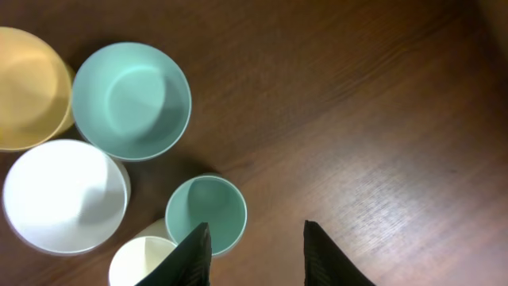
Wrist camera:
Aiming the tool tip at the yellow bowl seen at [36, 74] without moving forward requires 24.6 cm left and 2.1 cm up.
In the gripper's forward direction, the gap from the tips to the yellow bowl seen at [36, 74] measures 22.2 cm.
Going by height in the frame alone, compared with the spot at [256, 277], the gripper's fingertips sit higher.
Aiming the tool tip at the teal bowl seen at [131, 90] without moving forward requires 14.3 cm left and 0.1 cm up.
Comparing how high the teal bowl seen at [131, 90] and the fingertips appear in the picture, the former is higher.
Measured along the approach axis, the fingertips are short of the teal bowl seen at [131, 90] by 22.7 cm.
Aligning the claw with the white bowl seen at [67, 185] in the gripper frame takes 21.7 cm left and 10.0 cm down.
